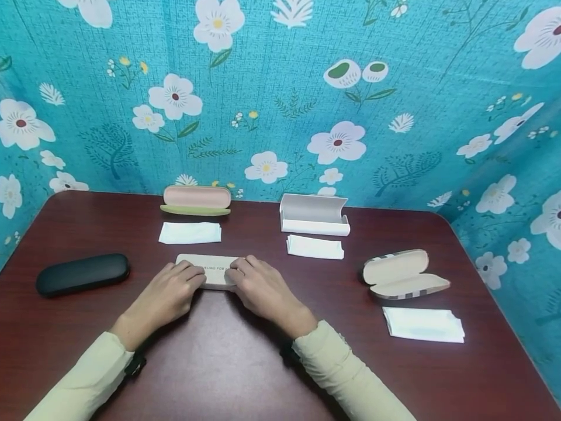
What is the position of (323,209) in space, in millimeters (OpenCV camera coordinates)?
(105, -3, 717)

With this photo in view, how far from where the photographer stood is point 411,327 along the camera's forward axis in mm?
557

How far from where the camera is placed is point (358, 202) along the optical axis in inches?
29.28

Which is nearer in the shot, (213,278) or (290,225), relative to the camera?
(213,278)

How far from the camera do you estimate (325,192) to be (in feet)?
2.319

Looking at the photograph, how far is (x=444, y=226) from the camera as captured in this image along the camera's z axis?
0.808m

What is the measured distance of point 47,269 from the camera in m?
0.447

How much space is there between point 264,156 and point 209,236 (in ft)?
0.751

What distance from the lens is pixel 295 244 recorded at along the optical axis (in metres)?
0.625

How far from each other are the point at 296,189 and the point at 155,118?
14.16 inches

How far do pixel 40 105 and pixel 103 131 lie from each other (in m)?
0.112

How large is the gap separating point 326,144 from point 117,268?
49.2 cm

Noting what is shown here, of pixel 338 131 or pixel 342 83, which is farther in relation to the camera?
pixel 338 131

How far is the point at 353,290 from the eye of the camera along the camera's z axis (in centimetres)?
59.7

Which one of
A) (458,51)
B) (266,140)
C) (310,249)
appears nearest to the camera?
(458,51)

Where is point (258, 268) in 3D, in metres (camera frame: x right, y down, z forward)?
(-0.038, 0.110, 0.471)

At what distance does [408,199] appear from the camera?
0.739 metres

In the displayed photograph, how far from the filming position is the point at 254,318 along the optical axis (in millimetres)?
514

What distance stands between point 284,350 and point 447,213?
1.981 ft

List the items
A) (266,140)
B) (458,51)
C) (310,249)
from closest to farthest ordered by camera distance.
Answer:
(458,51) → (266,140) → (310,249)

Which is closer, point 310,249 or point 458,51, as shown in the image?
point 458,51

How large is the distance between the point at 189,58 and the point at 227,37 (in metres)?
0.068

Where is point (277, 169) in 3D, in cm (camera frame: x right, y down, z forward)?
(-0.9, -10.2, 62.3)
